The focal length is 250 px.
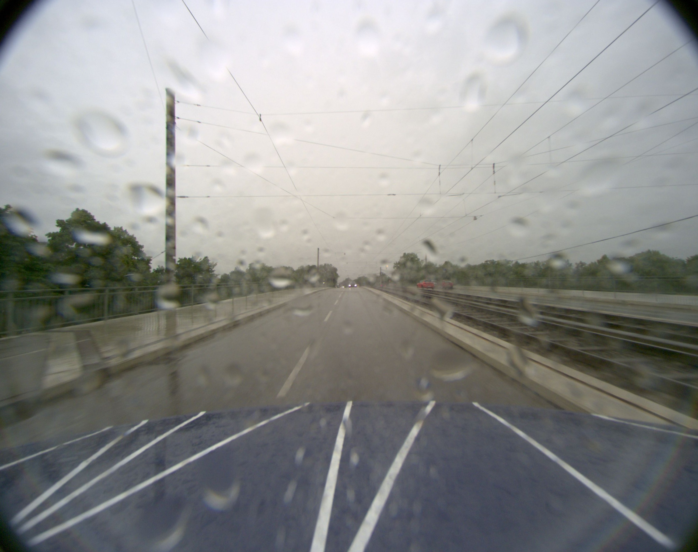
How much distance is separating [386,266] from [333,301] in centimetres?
5371

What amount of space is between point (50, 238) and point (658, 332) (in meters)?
50.5

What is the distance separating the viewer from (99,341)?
6.40 m

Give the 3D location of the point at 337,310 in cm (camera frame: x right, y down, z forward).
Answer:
(-66, 167, 1271)

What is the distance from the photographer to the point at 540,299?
21042mm

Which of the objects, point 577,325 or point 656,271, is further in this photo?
point 656,271

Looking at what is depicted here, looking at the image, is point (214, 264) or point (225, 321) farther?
point (214, 264)

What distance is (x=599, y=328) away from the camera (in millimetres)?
6689

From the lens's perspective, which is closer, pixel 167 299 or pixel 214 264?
pixel 167 299

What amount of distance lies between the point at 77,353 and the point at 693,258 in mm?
104052

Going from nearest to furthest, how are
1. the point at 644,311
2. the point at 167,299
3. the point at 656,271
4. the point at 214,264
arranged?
1. the point at 167,299
2. the point at 644,311
3. the point at 214,264
4. the point at 656,271

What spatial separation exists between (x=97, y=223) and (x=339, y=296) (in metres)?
34.6

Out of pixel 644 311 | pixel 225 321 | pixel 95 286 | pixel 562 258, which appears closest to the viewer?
pixel 225 321

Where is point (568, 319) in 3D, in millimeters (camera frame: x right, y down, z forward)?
(7781, 1464, 8743)

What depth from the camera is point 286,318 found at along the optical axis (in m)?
10.8

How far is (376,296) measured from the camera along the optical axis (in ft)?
70.4

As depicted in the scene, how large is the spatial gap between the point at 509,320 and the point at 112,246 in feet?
146

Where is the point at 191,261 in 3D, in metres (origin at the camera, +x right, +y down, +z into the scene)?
(-29.49, -3.22, 45.51)

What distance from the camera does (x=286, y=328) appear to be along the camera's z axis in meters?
8.54

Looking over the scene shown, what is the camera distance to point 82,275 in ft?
97.7

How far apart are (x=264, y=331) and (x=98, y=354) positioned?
3.98 m

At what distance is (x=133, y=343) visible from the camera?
6251mm

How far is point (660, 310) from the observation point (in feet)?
42.3
